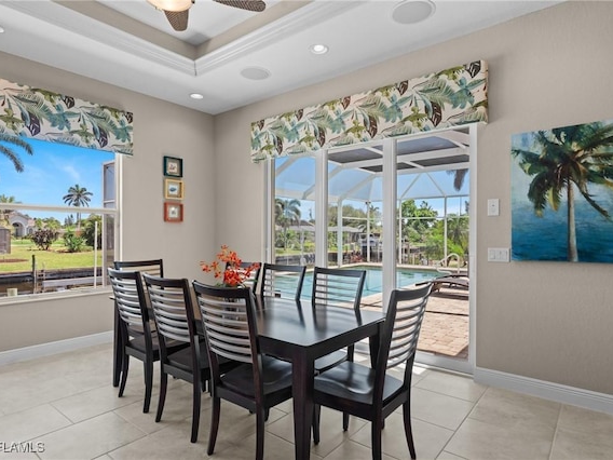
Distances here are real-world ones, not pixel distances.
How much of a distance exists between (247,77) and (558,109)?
2883mm

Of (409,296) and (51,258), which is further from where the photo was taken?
(51,258)

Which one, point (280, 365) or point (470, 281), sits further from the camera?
point (470, 281)

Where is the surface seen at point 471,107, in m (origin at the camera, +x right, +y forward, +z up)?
(1.32, 3.08, 0.98)

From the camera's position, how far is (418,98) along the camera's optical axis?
339 centimetres

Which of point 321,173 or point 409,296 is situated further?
point 321,173

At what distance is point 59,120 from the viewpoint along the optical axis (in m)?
3.88

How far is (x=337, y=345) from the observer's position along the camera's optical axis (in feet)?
6.53

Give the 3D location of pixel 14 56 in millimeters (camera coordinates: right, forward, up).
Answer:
(-2702, 3647, 1604)

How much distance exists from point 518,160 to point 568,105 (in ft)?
1.58

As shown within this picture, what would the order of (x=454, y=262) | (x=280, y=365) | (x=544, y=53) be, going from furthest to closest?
(x=454, y=262) → (x=544, y=53) → (x=280, y=365)

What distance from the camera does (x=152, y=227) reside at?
4707mm

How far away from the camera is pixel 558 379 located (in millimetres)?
2771

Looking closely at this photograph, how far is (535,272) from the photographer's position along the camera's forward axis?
9.46 feet

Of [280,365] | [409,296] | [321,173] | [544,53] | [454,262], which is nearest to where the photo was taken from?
[409,296]

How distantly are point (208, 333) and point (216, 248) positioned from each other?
11.1ft

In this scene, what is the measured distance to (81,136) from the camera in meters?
4.03

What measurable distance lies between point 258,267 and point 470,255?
1.79 metres

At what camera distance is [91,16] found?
3.22 meters

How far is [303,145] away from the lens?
4299 mm

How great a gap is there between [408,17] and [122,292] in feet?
9.63

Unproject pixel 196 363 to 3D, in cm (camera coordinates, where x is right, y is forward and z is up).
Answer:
(-63, 225, -77)

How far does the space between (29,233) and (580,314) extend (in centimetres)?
482
